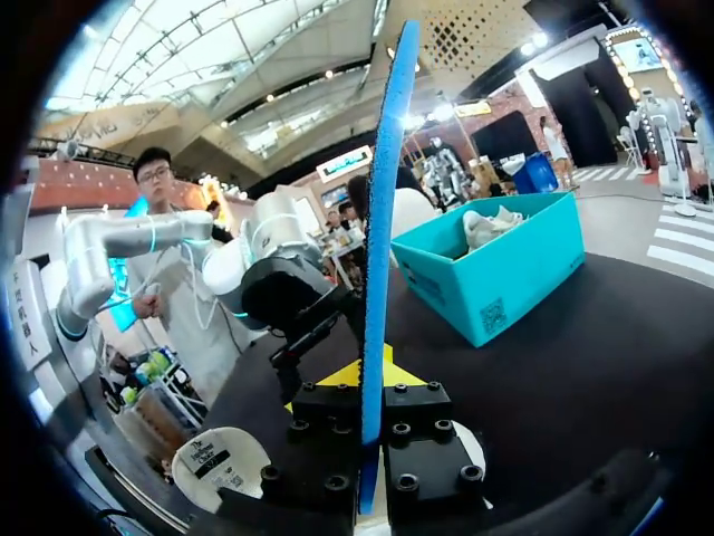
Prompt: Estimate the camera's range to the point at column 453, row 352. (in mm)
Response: Roughly 333 mm from the viewpoint.

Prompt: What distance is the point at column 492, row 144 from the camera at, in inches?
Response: That's 201 in.

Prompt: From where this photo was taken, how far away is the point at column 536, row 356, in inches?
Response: Somewhere near 9 in.

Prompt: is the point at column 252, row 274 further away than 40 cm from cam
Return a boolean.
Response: False

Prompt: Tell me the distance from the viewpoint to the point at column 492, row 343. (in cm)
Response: 30 cm, roughly.

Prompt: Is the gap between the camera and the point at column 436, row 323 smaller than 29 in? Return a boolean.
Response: True

